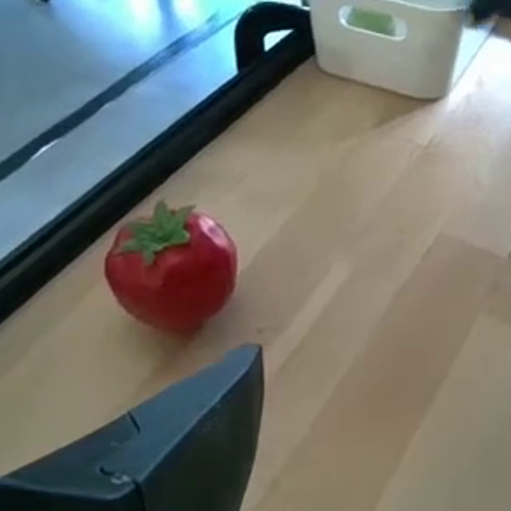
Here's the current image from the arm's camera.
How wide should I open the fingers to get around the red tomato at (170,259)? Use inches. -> Looks like 2.6in.
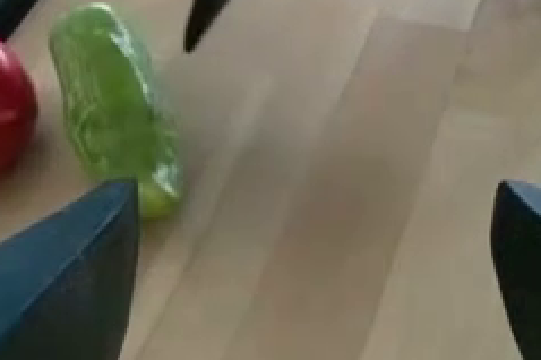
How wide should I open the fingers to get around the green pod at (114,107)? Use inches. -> Looks like 1.8in.
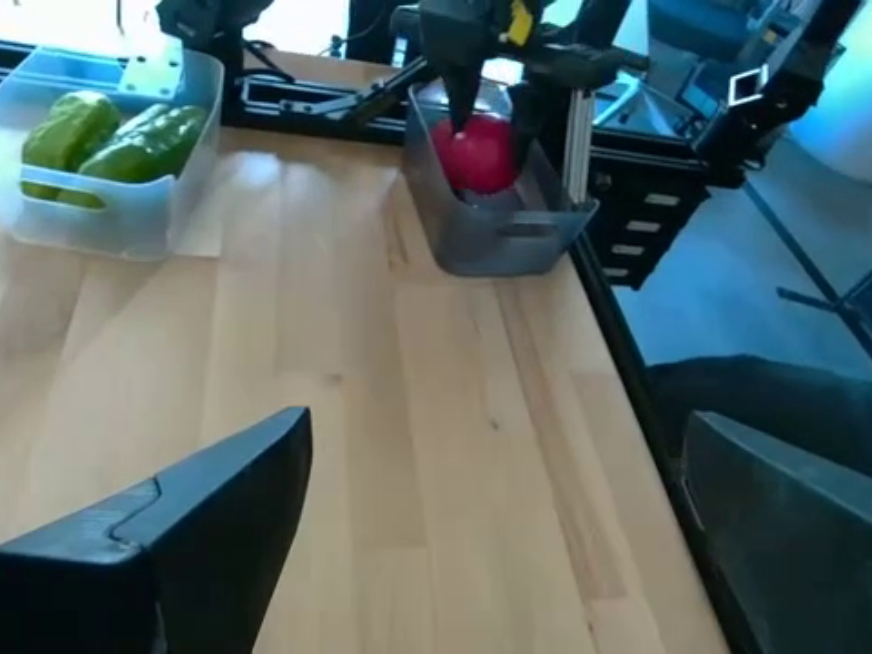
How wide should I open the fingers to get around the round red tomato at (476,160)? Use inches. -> Looks like 2.5in.
